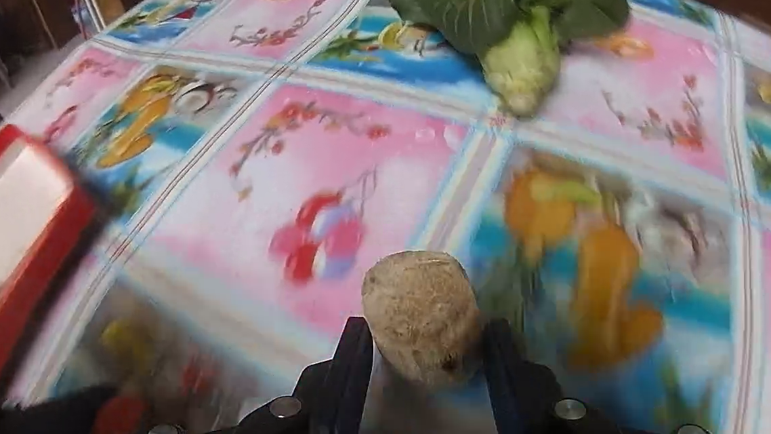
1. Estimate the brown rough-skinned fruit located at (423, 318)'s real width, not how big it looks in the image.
2.9 cm
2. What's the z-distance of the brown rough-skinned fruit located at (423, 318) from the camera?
10.4 cm
